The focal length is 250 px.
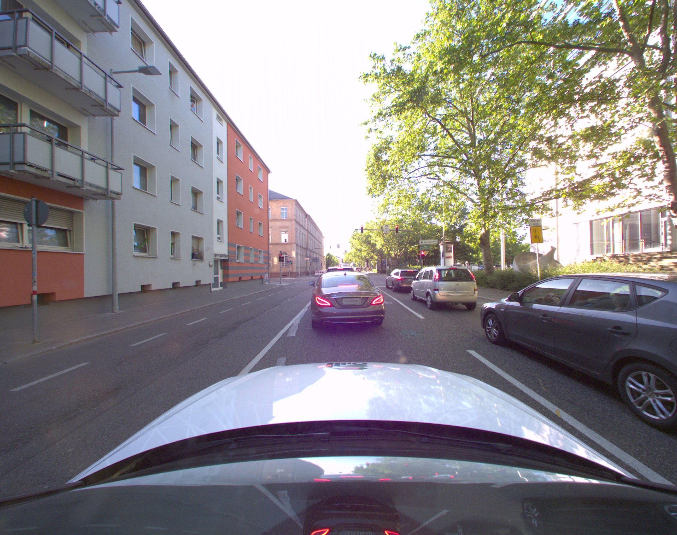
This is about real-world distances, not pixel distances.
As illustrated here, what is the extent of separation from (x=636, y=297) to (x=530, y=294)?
1.51 meters

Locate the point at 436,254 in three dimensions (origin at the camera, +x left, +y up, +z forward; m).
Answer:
(-21.25, 2.57, 57.58)

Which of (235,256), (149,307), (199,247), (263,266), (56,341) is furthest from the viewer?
(263,266)

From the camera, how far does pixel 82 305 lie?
27.3 feet

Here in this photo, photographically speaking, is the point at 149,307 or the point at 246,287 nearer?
the point at 149,307

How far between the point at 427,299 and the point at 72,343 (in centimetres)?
1012

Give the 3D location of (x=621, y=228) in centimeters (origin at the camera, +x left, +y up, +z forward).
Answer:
(-2261, 299, 2058)

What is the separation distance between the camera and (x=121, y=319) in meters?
8.02

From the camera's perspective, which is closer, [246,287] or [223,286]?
[223,286]

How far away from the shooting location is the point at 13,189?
256 inches

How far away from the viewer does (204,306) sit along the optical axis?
11.2 metres

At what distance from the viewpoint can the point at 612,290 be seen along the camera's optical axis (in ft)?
9.99

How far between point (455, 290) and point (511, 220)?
1639 cm

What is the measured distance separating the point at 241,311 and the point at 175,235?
6.72 m

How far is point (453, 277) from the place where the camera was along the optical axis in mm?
9528

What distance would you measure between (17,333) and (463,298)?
12.5 metres

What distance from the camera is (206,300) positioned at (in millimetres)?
12844

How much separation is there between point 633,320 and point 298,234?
4414 cm

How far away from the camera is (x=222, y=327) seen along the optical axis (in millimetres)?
7047

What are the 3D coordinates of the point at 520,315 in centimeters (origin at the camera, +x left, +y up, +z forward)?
(-298, -82, 425)

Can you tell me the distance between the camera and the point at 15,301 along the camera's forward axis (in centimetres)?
650

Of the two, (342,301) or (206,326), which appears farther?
(206,326)

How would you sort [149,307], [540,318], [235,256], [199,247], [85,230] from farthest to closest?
[235,256]
[199,247]
[149,307]
[85,230]
[540,318]
